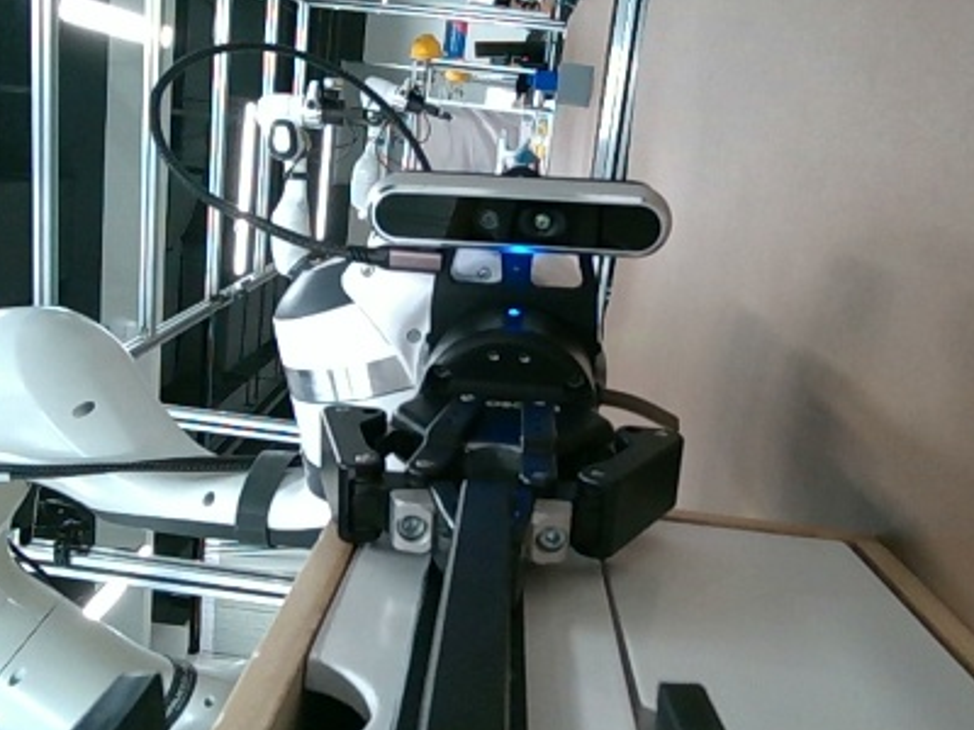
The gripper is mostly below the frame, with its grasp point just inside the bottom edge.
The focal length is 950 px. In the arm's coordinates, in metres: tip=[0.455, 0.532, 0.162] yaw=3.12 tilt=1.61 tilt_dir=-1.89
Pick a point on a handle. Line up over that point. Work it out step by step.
Handle: at (478, 682)
Going straight down, the gripper lands at: (422, 710)
Error right in the image ≈ 0.006 m
Error up in the image ≈ -0.005 m (as if seen from straight overhead; perspective puts the point's pixel above the landing spot)
Image right, in the arm's axes = (cos(yaw), sin(yaw)) = (cos(3.12), sin(3.12)) = (-1.000, 0.022)
Image up, in the arm's axes = (-sin(yaw), cos(yaw)) = (-0.022, -1.000)
Move = error right * image right + error up * image up = 0.006 * (-1.000, 0.022) + (-0.005) * (-0.022, -1.000) = (-0.006, 0.005) m
Goal = tip + move = (0.455, 0.532) + (-0.006, 0.005) = (0.449, 0.537) m
Distance to move = sqrt((-0.006)^2 + 0.005^2) = 0.008 m
Already lined up (within 0.02 m)? 0.008 < 0.02, so yes
